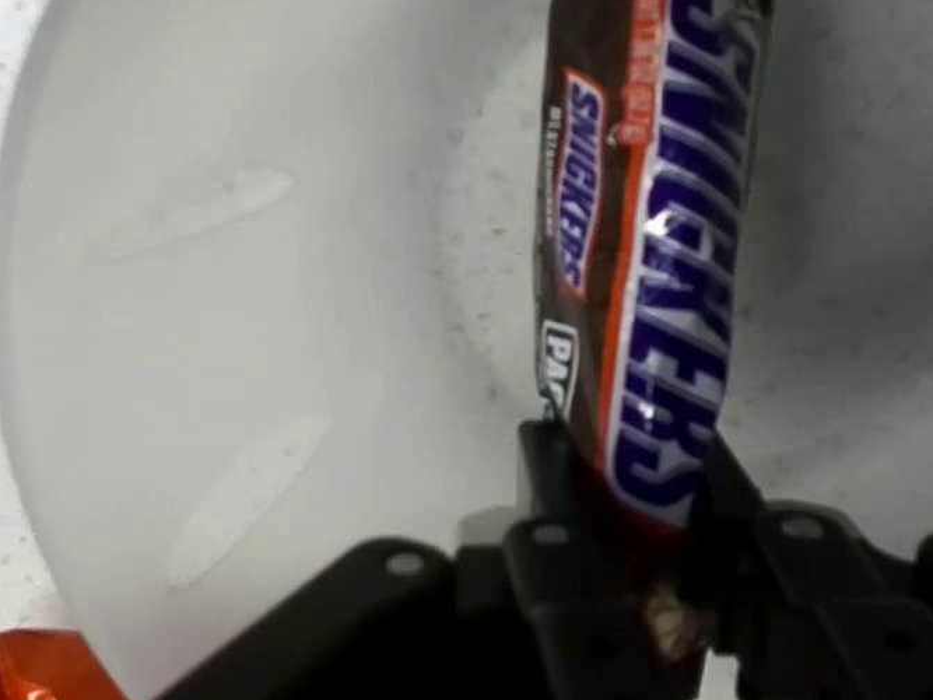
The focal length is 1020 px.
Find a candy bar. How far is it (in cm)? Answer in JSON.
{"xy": [662, 206], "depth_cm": 13.5}
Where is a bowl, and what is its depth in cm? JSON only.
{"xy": [132, 293], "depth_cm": 15.0}
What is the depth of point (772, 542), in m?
0.123
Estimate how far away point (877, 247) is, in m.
0.196
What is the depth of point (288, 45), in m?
0.156
